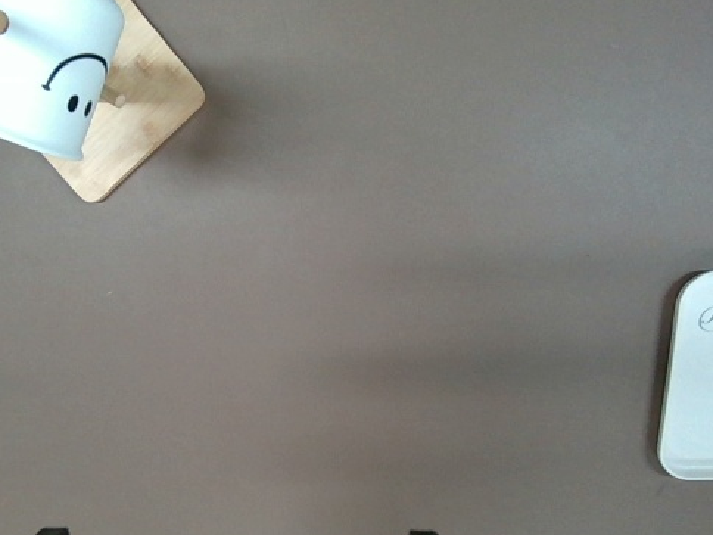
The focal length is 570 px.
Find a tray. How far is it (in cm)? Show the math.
Pixel: (706, 375)
Edges: (699, 273), (699, 479)
Apparent size = 479 − 273 = 206 px
Actual size ≈ 21.8 cm
Depth = focal length × actual size / apparent size = 570 × 21.8 / 206 = 60.3 cm
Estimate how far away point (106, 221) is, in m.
0.583
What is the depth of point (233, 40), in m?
0.538
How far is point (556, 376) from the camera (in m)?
0.591
